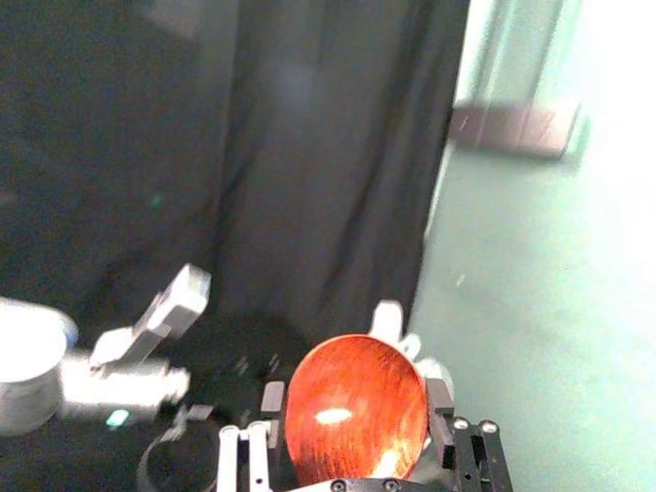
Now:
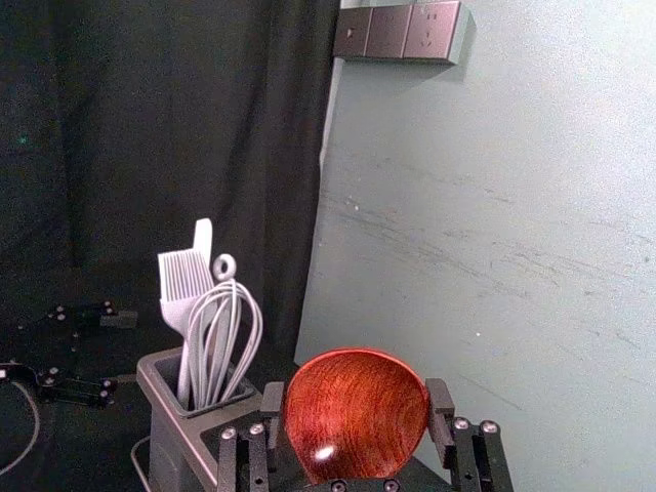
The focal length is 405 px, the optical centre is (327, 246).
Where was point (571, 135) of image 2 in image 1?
out of view
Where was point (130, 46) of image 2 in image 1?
[280, 134]
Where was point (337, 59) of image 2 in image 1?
[449, 146]
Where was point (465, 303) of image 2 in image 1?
[573, 388]
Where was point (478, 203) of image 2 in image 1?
[589, 290]
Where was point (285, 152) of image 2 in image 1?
[394, 224]
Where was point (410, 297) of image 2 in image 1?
[511, 375]
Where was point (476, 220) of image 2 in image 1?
[586, 307]
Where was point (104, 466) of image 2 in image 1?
out of view
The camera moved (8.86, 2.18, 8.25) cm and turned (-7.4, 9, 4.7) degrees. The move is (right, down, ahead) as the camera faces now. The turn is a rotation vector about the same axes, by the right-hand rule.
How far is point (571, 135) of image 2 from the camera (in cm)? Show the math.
In image 1: out of view, so can't triangulate
Estimated depth ≈ 58.6 cm
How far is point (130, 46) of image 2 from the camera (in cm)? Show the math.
In image 1: (280, 134)
Lens distortion: small
With the camera's turn undone = (280, 134) rotated by (7.4, -9, -4.7) degrees = (198, 78)
Disparity in x = 198 − 130 = 68 px
Pixels from centre = 198 − 327 = -129 px
Depth = (focal length × move right − pixels from centre × move ahead) ÷ disparity = (405 × 8.86 − (-129) × 8.25) ÷ 68 = (3588.3 − (-1064.25)) ÷ 68 = 4652.55 ÷ 68 = 68.4 cm
